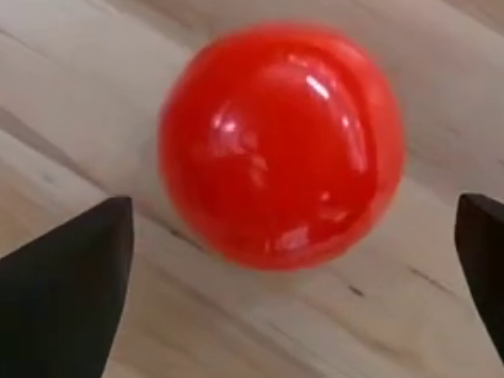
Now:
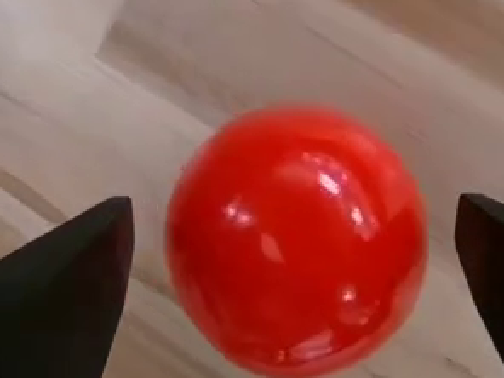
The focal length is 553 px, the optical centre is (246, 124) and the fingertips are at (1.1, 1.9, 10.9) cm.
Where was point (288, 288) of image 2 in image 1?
[276, 186]
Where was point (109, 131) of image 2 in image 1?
[96, 61]
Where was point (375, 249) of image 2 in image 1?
[359, 150]
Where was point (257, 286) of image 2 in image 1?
[247, 186]
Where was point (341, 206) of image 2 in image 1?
[329, 108]
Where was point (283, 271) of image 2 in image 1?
[271, 171]
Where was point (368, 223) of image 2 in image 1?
[354, 127]
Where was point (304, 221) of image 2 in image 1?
[292, 122]
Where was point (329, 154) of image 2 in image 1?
[319, 59]
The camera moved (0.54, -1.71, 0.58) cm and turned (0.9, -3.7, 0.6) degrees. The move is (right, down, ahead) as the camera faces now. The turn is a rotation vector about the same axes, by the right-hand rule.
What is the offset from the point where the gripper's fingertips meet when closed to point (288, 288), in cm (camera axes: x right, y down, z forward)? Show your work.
Same point in image 1: (276, 186)
Lens distortion: small
With the camera's turn undone = (276, 186) rotated by (-0.9, 3.7, -0.6) degrees = (313, 195)
Parallax in y = 195 - 288 = -93 px
Pixels from centre = 195 - 124 = 71 px
Depth = (focal length * move down - pixels from centre * move ahead) / parallax = (553 * (-1.71) - 71 * 0.58) / (-93) = (-945.63 - 41.18) / (-93) = -986.81 / (-93) = 10.6 cm
Right of the camera = (x - centre x) * depth / focal length = (288 - 246) * 10.6 / 553 = 0.8 cm
Down from the camera = (y - centre y) * depth / focal length = (288 - 124) * 10.6 / 553 = 3.1 cm
From the fingertips = (right, down, depth) - fingertips = (0.8, 3.1, 10.6) - (1.1, 1.9, 10.9) = (-0.3, 1.2, -0.3) cm
Would the fingertips close on that exact spot? maybe
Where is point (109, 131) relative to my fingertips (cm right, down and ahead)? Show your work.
Same point in image 1: (96, 61)
Lens distortion: small
With the camera's turn undone = (96, 61) rotated by (-0.9, 3.7, -0.6) degrees = (133, 72)
Parallax in y = 72 - 131 = -59 px
Pixels from centre = 72 - 124 = -52 px
Depth = (focal length * move down - pixels from centre * move ahead) / parallax = (553 * (-1.71) - (-52) * 0.58) / (-59) = (-945.63 - (-30.16)) / (-59) = -915.47 / (-59) = 15.5 cm
Right of the camera = (x - centre x) * depth / focal length = (109 - 246) * 15.5 / 553 = -3.8 cm
Down from the camera = (y - centre y) * depth / focal length = (131 - 124) * 15.5 / 553 = 0.2 cm
From the fingertips = (right, down, depth) - fingertips = (-3.8, 0.2, 15.5) - (1.1, 1.9, 10.9) = (-4.9, -1.7, 4.6) cm
Would the fingertips close on that exact spot? no
